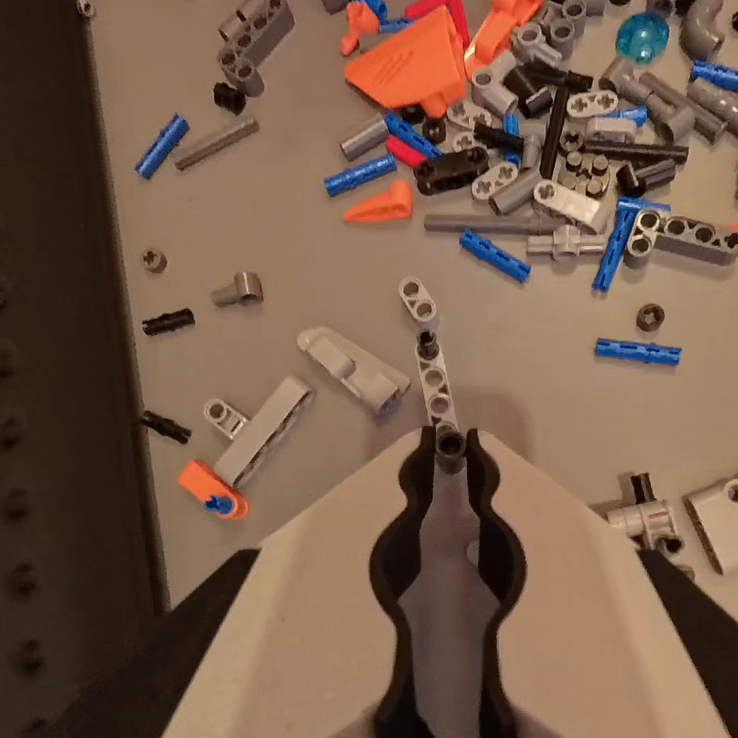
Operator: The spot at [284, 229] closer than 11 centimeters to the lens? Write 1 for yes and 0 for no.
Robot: 0
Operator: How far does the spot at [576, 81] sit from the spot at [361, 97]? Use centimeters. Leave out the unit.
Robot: 7
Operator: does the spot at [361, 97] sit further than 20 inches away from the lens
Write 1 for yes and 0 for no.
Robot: 0
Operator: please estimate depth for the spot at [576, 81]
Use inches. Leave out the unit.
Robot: 8
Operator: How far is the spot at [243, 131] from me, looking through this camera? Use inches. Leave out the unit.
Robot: 9
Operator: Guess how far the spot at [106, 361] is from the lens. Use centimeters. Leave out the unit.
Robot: 21
